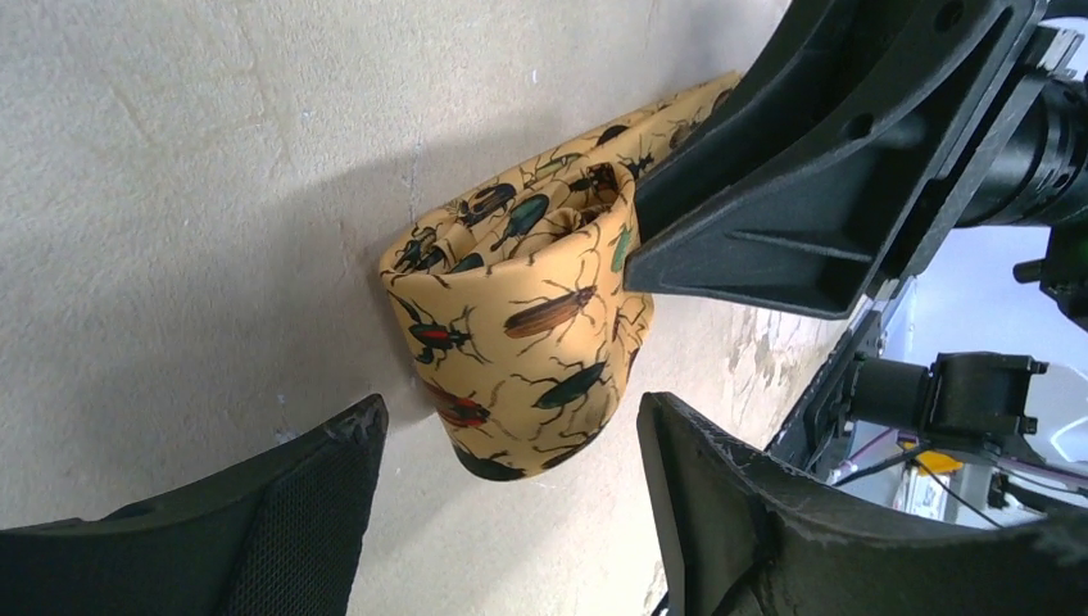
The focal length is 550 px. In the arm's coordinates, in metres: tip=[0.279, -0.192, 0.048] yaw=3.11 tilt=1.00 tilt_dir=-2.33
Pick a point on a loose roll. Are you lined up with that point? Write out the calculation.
Loose roll: at (525, 333)
Spot straight below the gripper: (519, 405)
Error right in the image: about -0.004 m
Error up in the image: about 0.021 m
Image right, in the arm's axes = (cos(yaw), sin(yaw)) = (cos(3.11), sin(3.11)) = (-1.000, 0.032)
Image up, in the arm's axes = (-sin(yaw), cos(yaw)) = (-0.032, -1.000)
Move = error right * image right + error up * image up = -0.004 * (-1.000, 0.032) + 0.021 * (-0.032, -1.000) = (0.003, -0.021) m
New position = tip + move = (0.279, -0.192) + (0.003, -0.021) = (0.282, -0.213) m
Length of the move = sqrt(0.003^2 + (-0.021)^2) = 0.021 m
Lined up (within 0.02 m)? 0.021 >= 0.02, so no
